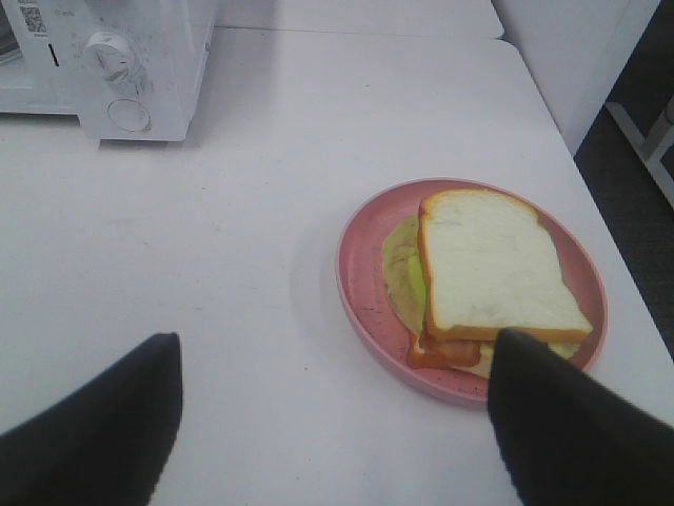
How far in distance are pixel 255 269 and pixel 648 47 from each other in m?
2.51

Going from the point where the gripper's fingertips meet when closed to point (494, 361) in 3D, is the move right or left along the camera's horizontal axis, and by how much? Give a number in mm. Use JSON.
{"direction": "right", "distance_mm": 35}

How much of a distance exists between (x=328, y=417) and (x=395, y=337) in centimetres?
7.9

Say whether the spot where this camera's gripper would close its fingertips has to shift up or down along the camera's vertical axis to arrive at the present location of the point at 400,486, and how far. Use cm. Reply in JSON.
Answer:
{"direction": "down", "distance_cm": 12.9}

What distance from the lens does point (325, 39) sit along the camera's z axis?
2.220ft

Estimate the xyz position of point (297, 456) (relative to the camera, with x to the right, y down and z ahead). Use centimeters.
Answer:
(-2.5, 14.5, 34.4)

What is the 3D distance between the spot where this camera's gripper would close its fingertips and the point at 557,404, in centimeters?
4.8

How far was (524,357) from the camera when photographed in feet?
0.34

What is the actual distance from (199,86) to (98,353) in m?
0.30

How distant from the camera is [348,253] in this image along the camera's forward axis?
0.43 meters

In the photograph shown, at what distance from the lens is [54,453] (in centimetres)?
7.1

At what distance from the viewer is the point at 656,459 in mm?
70

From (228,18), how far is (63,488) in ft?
2.31

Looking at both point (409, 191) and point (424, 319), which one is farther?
point (409, 191)

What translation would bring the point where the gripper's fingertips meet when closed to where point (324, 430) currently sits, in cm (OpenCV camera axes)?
(-0.8, 10.1, 23.6)

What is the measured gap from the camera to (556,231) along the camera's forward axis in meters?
0.44

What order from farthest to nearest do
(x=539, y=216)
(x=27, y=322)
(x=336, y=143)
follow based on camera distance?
1. (x=336, y=143)
2. (x=539, y=216)
3. (x=27, y=322)

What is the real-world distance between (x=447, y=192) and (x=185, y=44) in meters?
0.28

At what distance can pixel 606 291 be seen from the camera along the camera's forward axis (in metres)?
0.45

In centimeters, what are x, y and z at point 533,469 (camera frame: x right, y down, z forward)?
(3.7, 4.5, 10.1)

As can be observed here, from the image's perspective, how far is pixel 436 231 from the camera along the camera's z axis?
0.41 m

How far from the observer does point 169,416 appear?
11.0 cm

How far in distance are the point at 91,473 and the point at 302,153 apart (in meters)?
0.47

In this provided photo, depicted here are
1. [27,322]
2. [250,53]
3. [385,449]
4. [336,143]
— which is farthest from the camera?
[250,53]

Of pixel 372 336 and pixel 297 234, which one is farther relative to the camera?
pixel 297 234

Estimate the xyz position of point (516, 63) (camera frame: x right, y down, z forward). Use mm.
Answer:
(228, -216, 674)

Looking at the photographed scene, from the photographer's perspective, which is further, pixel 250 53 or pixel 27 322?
pixel 250 53
